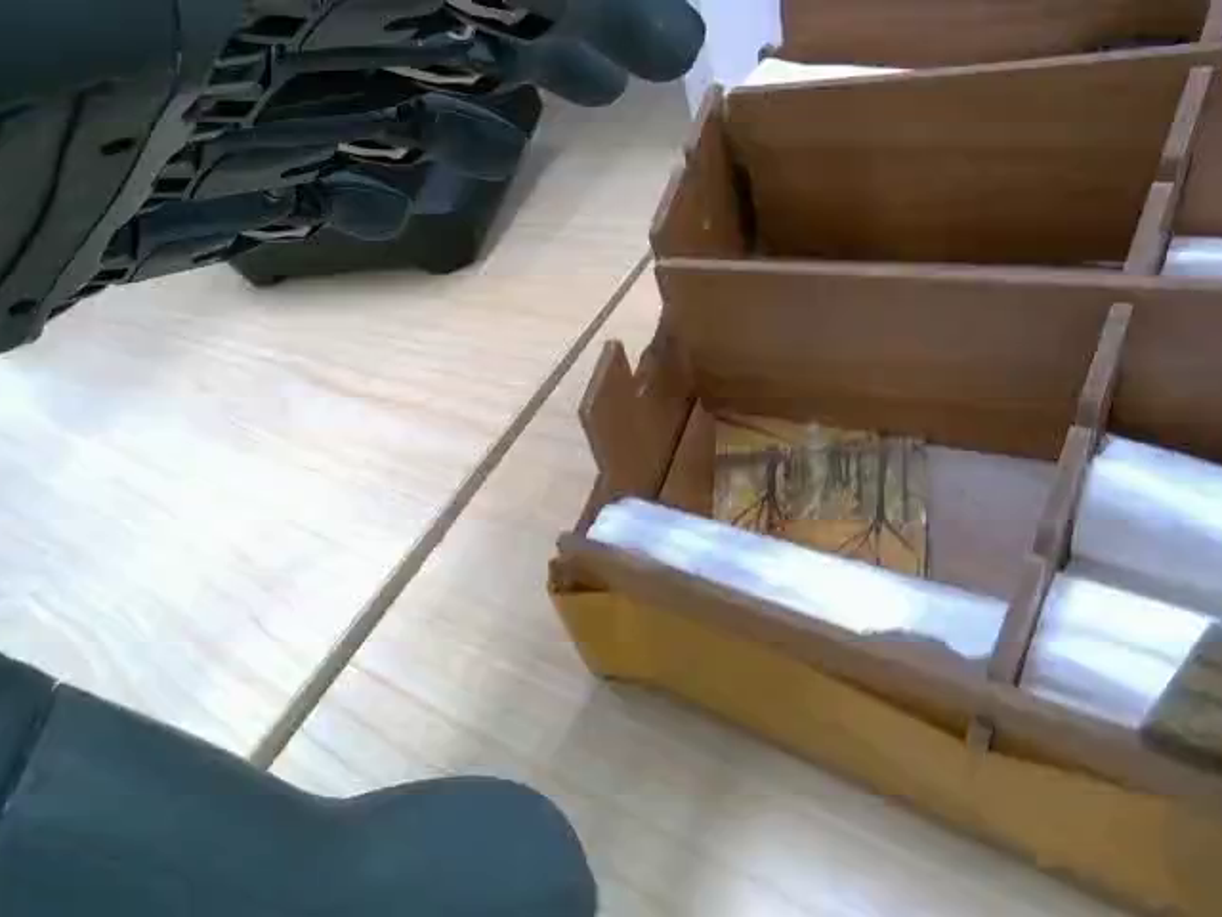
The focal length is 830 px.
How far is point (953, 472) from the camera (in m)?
0.200
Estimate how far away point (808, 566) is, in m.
0.188
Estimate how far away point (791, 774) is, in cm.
20.8
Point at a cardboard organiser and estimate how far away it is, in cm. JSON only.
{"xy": [915, 224], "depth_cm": 21.2}
